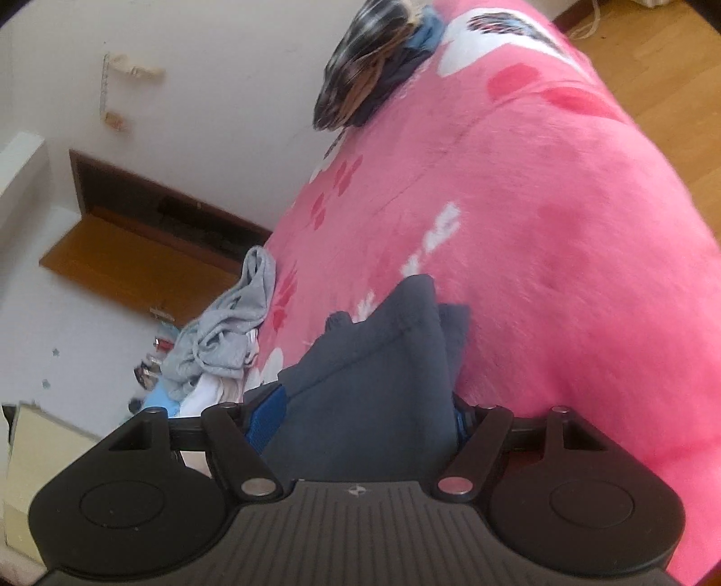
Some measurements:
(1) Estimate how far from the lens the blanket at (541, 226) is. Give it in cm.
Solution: 12.3 centimetres.
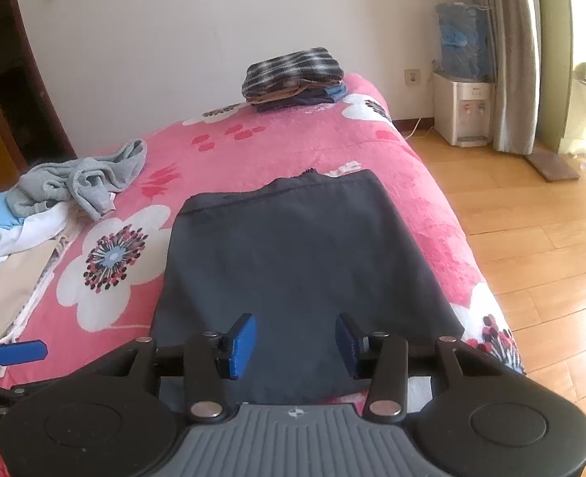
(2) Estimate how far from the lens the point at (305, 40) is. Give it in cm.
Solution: 125.9 centimetres.
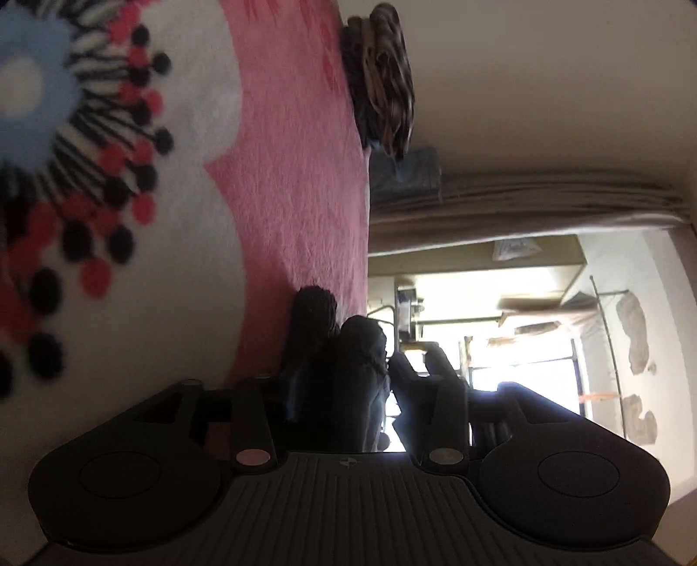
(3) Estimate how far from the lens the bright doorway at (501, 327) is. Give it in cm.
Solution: 219.0 centimetres.
